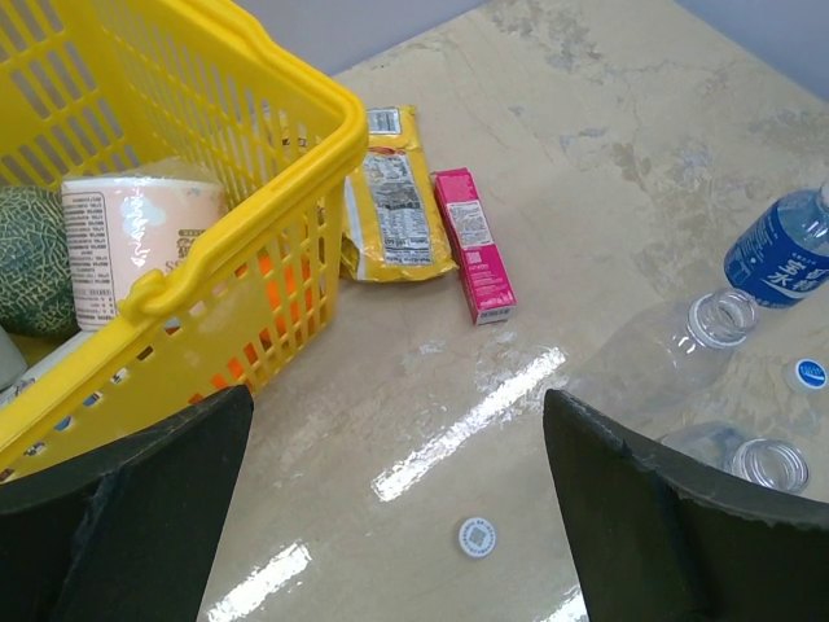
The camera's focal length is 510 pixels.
How wide does the hand have to open to take the cap near (x=476, y=537)? Measure in centimeters. -> 2.9
I'd like to know which is nearer the camera: the cap near (x=476, y=537) or the yellow snack packet near (x=395, y=240). -> cap
The yellow snack packet near (x=395, y=240) and the cap near (x=476, y=537): distance? Measure in centimeters. -> 26.7
How far does the camera sit from the bottle near (x=779, y=259)? Measure in centimeters. -> 35.8
